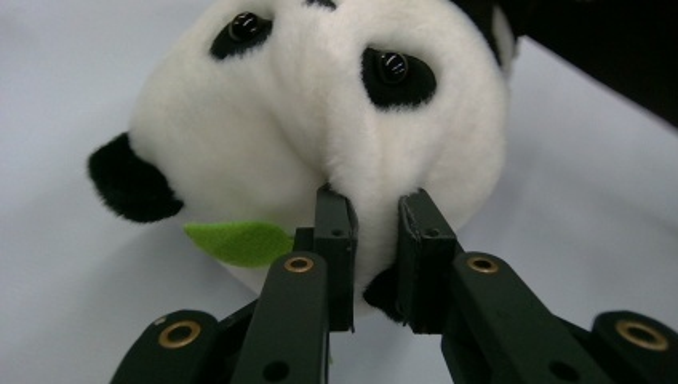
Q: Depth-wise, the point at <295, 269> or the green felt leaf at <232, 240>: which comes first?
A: The point at <295, 269>
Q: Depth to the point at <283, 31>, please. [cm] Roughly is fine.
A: About 11 cm
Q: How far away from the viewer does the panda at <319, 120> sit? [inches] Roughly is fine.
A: About 4 in
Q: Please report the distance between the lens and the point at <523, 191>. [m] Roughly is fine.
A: About 0.26 m
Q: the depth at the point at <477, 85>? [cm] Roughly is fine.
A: About 11 cm
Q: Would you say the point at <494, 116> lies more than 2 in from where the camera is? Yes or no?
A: Yes
